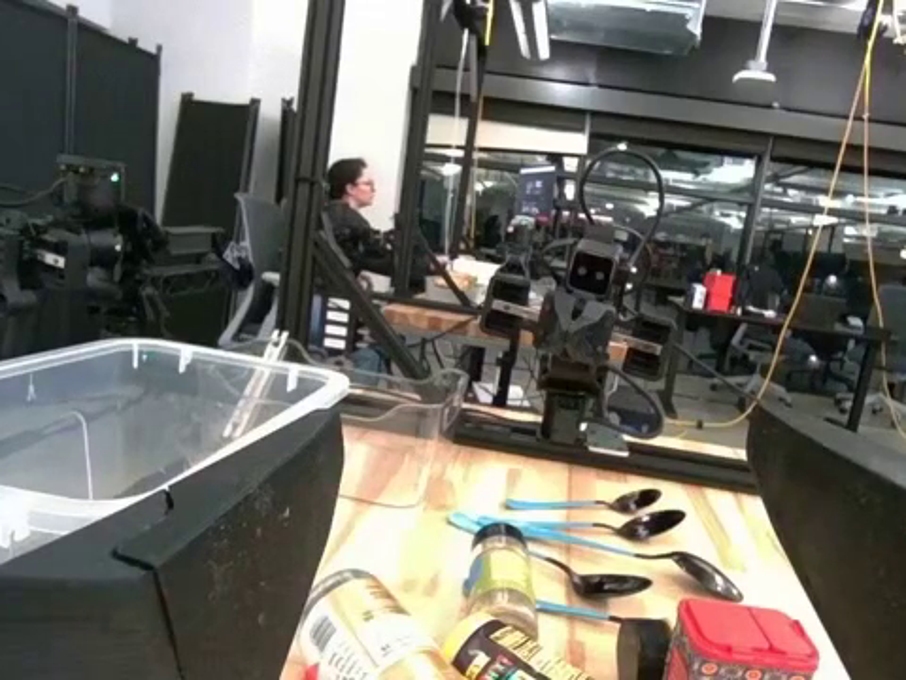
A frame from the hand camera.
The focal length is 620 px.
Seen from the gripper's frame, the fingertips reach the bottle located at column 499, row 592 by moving 0.4 in to the left, 9.5 in down and 8.8 in forward.
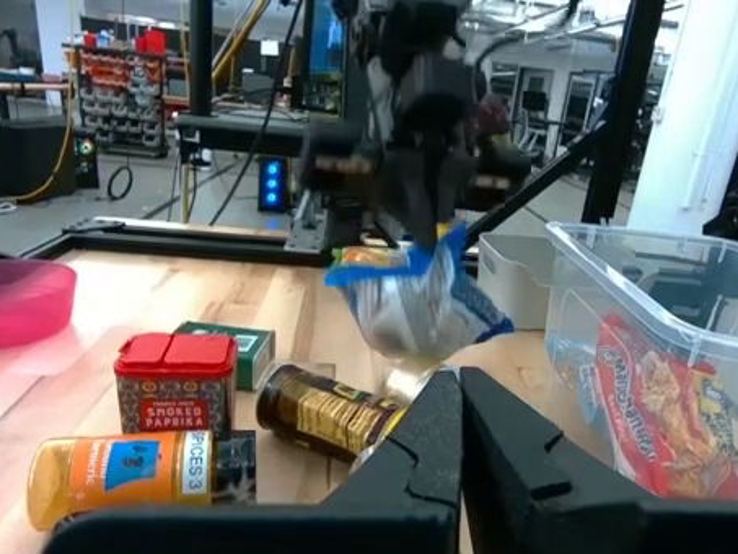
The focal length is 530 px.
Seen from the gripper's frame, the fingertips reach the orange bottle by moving 6.7 in to the left, 4.8 in down and 4.9 in forward.
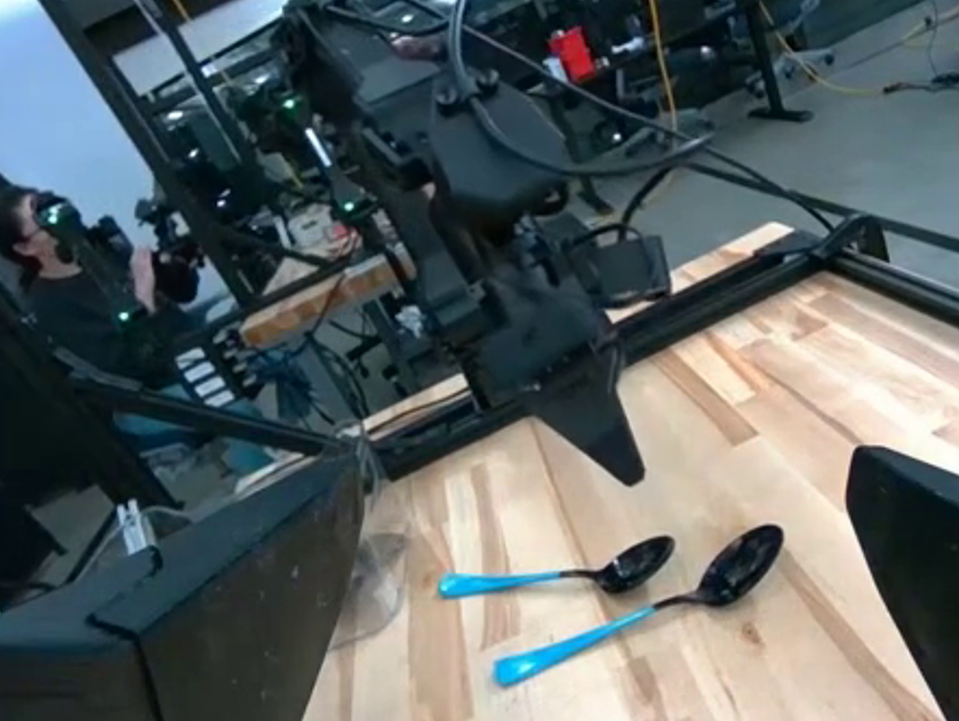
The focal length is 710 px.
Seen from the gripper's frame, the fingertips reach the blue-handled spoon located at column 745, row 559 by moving 4.2 in to the right, 8.0 in down and 10.7 in forward.
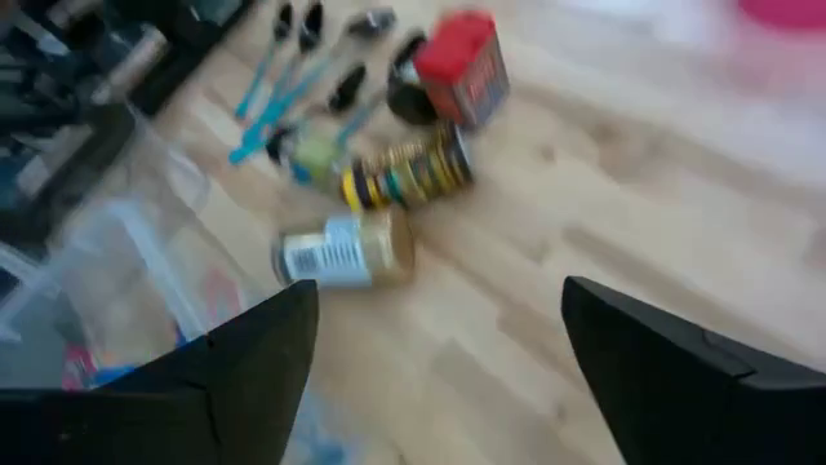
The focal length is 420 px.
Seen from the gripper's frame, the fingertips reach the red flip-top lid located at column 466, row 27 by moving 1.4 in to the right, 3.6 in up and 10.8 in forward.
